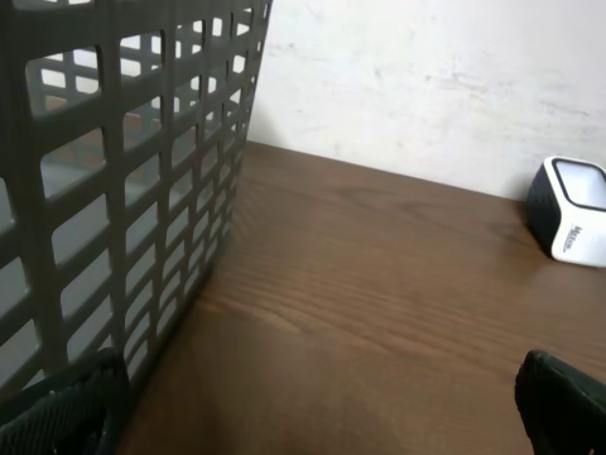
Q1. Which of the two, the surface at x=578, y=264 or the surface at x=552, y=362, is further from the camera? Tell me briefly.
A1. I'd go with the surface at x=578, y=264.

Q2. I'm trying to tell which is farther from the camera, the surface at x=30, y=408 or the surface at x=540, y=89. Tell me briefly.
A2. Probably the surface at x=540, y=89.

Q3. If I'm looking through this camera, how far away is the surface at x=495, y=201? Tell me briefly.
A3. Its depth is about 22.8 inches.

Q4. Camera-to-surface at x=273, y=188 range? Tell me briefly.
A4. 20.3 inches.

Q5. Calculate the distance from the surface at x=30, y=408 to the surface at x=578, y=264. Tell me briefly.
A5. Somewhere around 21.5 inches.

Q6. Distance of the surface at x=552, y=362 relative to the surface at x=580, y=97? Tell me briefly.
A6. About 21.9 inches, straight-line.

